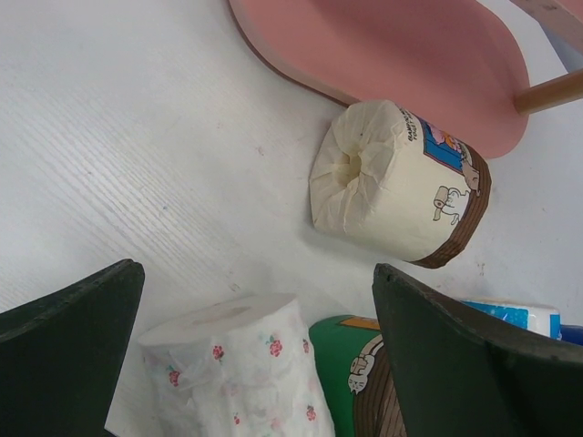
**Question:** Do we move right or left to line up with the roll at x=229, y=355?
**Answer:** Left.

